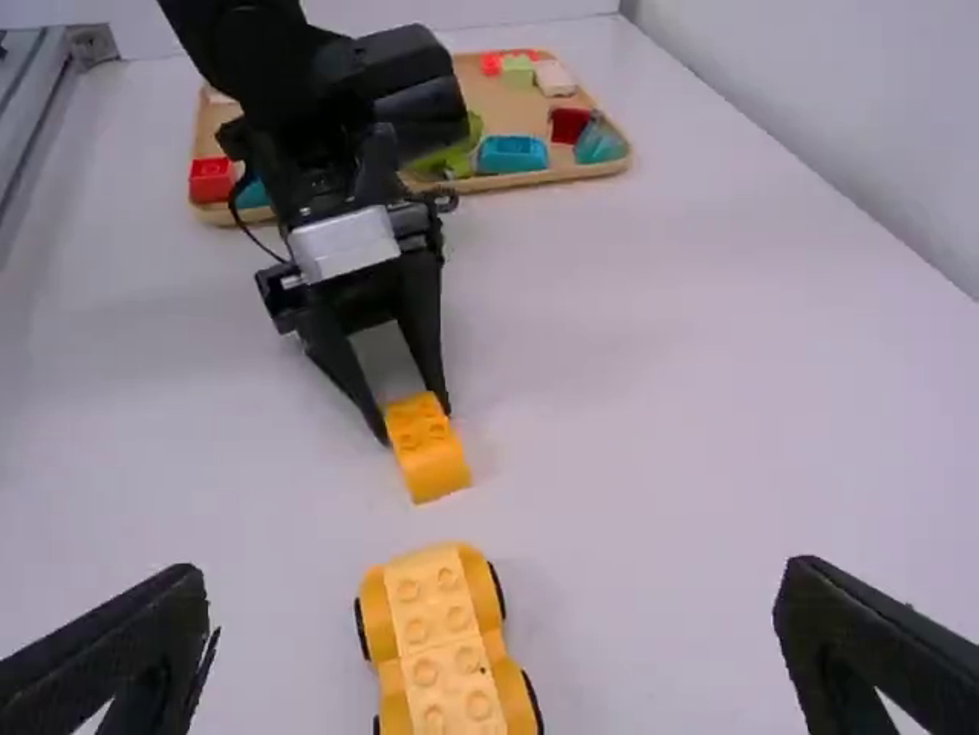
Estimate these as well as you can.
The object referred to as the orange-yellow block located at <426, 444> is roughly 55 mm long.
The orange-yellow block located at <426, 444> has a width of 32 mm.
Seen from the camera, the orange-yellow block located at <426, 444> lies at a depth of 307 mm.
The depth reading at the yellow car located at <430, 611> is 233 mm.
